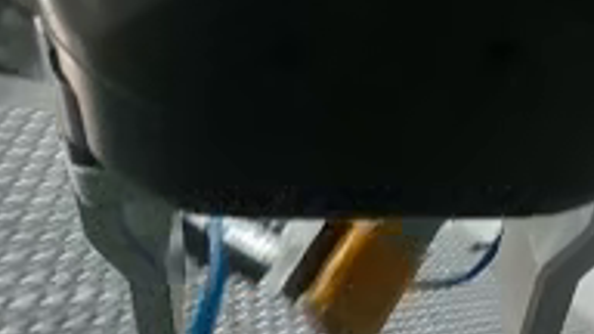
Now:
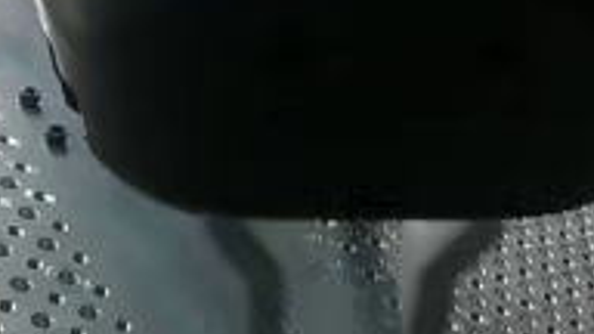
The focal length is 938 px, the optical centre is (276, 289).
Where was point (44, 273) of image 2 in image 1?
out of view
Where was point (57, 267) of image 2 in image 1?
out of view
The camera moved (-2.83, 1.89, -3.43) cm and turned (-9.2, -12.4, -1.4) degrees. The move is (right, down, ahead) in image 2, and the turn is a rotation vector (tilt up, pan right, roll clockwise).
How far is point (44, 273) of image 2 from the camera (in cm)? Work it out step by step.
Same point in image 1: out of view, so can't triangulate
Depth by eye ≈ 37.6 cm
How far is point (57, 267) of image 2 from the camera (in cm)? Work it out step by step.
Same point in image 1: out of view, so can't triangulate
Depth by eye ≈ 38.1 cm
